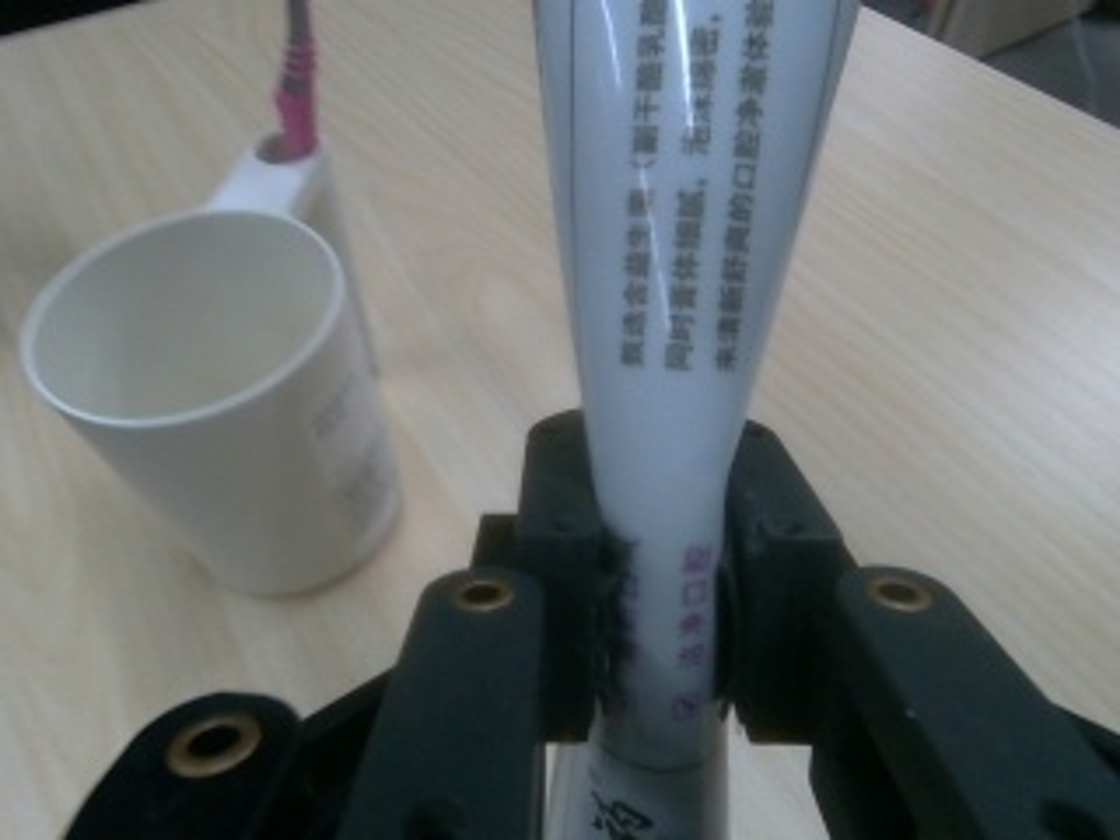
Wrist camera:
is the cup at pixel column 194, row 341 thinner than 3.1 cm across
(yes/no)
No.
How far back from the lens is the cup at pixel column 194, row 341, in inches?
9.0 in.
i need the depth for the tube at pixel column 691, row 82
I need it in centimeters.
6.1 cm.
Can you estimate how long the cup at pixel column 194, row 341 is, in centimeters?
11.4 cm.
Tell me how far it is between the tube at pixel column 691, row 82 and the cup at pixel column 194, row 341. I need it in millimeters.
207 mm.
